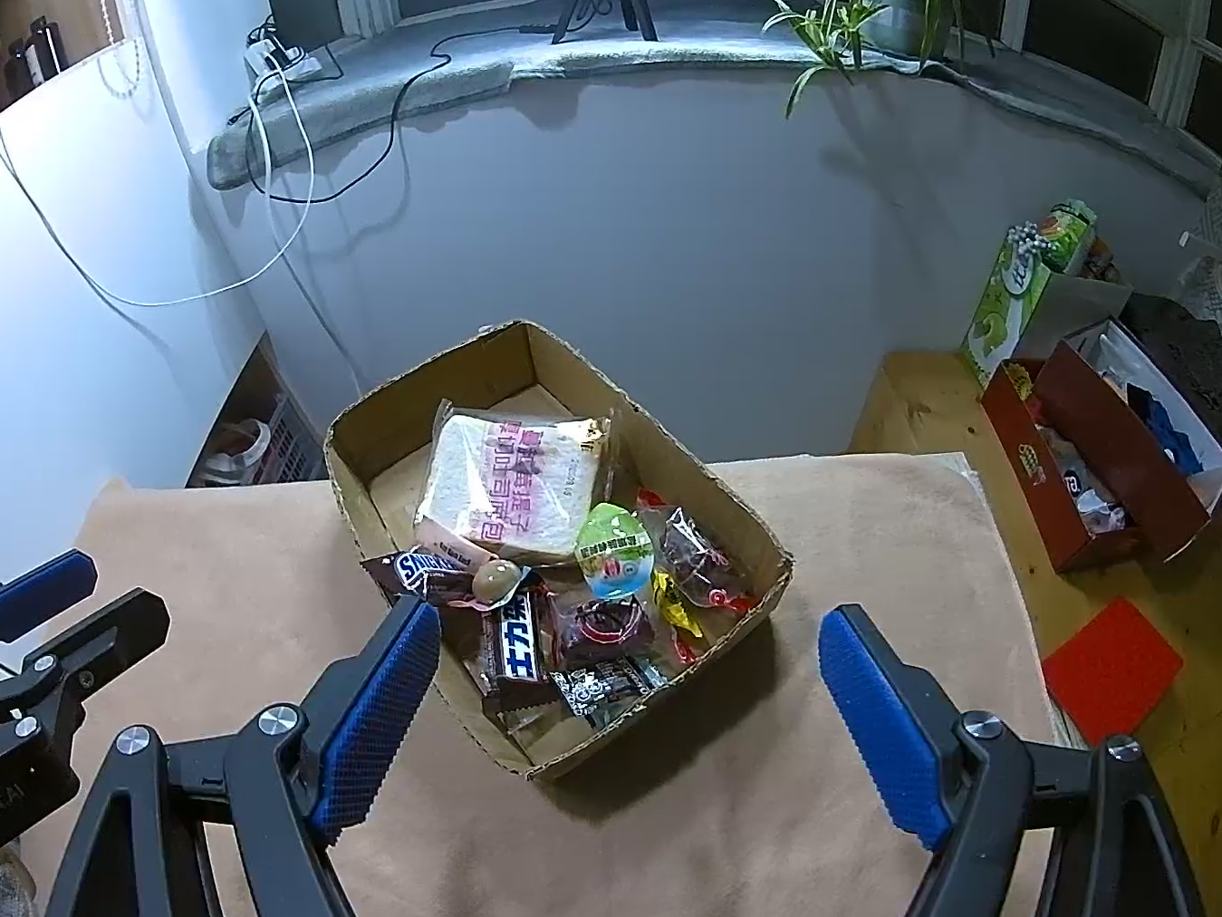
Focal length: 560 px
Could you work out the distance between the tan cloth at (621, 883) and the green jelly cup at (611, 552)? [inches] 6.9 in
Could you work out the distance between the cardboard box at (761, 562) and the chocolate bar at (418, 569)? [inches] 7.0 in
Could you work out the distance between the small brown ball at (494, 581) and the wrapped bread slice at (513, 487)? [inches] 2.2 in
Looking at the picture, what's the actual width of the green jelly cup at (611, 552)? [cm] 3.9 cm
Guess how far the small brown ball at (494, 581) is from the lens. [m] 0.286 m
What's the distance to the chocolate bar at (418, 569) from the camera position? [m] 0.270 m
